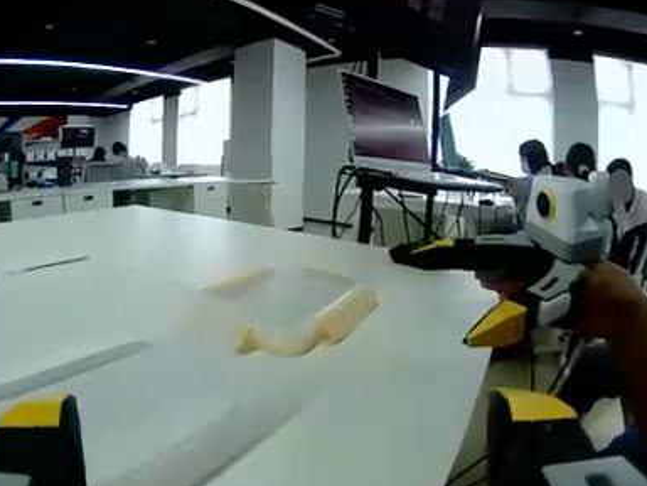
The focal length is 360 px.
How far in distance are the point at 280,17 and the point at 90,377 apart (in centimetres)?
400.0

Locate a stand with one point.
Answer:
[368, 179]

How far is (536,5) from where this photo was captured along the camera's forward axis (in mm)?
2678

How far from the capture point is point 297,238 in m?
0.753

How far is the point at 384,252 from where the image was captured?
2.173ft

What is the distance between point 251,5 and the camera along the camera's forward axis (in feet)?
9.611

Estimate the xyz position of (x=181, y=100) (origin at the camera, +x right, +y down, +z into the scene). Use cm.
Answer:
(-244.6, -250.1, 551.0)

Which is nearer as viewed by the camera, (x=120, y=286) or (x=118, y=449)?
(x=118, y=449)

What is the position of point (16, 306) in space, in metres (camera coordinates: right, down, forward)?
(-0.342, 0.075, 0.285)

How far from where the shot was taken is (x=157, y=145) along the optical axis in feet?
18.515

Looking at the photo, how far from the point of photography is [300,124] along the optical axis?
453.9 centimetres

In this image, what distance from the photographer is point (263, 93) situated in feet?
13.485

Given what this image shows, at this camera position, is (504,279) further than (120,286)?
No

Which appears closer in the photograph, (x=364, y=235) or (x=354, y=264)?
(x=354, y=264)

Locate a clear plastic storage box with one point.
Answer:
(278, 309)

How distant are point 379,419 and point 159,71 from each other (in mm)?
5934

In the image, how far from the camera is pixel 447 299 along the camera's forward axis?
428 mm

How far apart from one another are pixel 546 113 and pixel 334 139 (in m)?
3.070

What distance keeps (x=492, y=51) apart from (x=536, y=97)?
2.755 feet
